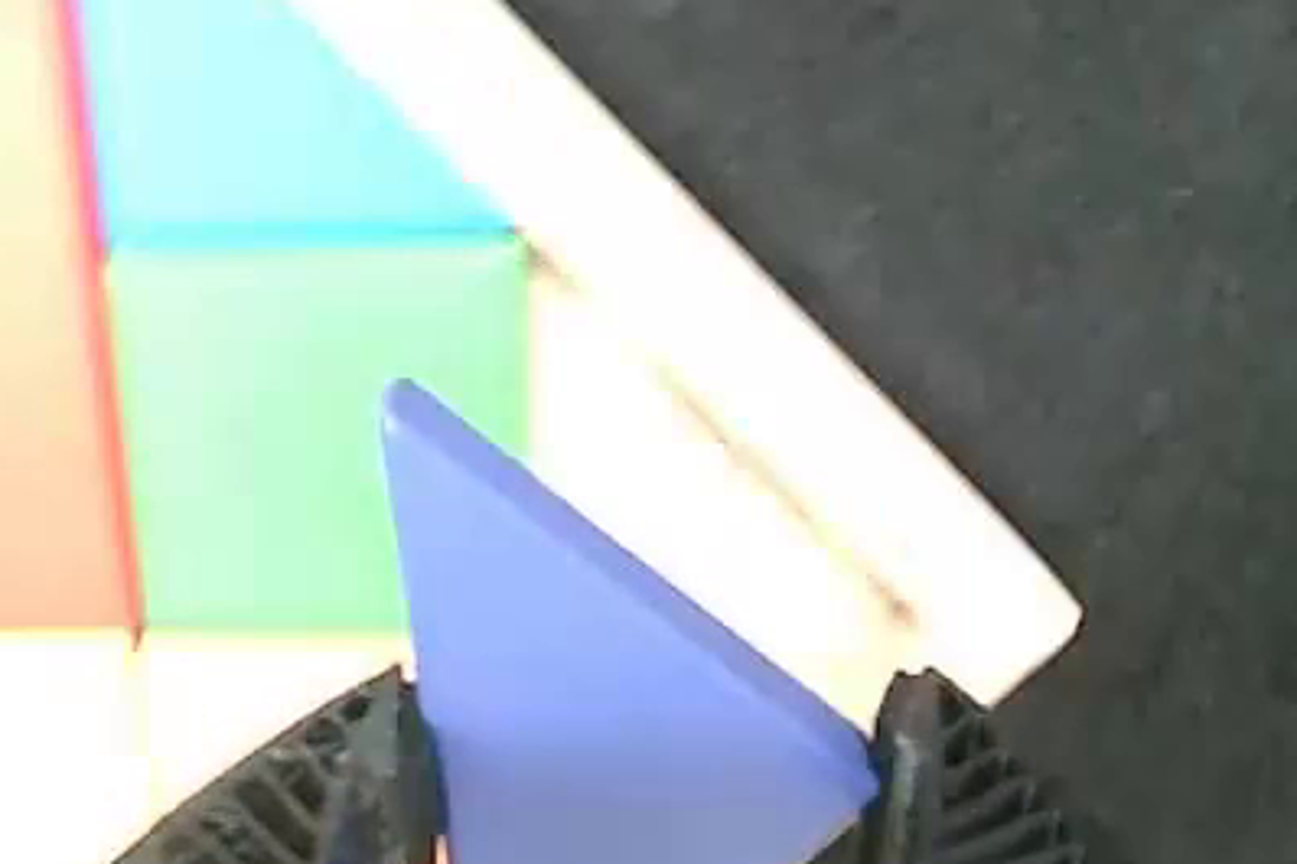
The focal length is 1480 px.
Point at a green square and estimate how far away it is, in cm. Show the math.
Pixel: (291, 418)
Opposite edges: (318, 250), (334, 631)
Size in pixels = √((334 - 318)² + (631 - 250)²) = 381 px
Actual size ≈ 3.7 cm
Depth = focal length · actual size / size in pixels = 1480 · 3.7 / 381 = 14.4 cm
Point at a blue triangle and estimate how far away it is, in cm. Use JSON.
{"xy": [584, 696], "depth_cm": 12.0}
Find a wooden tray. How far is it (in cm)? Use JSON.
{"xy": [959, 598], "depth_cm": 14.3}
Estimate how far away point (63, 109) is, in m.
0.129
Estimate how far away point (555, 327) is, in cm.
13.8
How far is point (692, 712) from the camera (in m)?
0.119
